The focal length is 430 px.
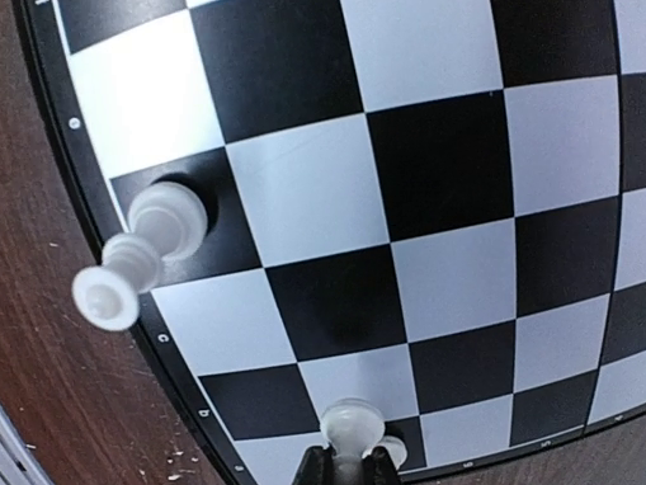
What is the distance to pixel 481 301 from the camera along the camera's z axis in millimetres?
108

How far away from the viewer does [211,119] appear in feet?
0.294

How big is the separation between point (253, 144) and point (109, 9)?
46 millimetres

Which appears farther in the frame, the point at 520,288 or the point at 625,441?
the point at 625,441

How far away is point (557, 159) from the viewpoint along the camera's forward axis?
9.1 centimetres

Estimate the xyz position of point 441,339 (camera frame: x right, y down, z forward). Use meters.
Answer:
(0.032, 0.027, 0.114)

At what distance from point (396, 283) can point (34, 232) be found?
11.5cm

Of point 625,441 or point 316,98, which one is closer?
point 316,98

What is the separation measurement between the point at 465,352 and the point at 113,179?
10.5 centimetres

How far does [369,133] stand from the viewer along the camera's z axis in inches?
3.56

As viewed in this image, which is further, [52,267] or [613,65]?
[52,267]

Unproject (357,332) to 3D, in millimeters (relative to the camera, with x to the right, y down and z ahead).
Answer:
(9, 24, 113)

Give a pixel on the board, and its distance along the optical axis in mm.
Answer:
(437, 186), 95 mm

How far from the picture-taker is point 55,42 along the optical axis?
0.081 metres

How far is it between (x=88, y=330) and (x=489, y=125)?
143 mm

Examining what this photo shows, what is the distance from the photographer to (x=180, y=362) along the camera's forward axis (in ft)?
0.394

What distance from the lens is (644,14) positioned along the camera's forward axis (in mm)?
74

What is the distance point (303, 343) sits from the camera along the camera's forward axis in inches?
4.54
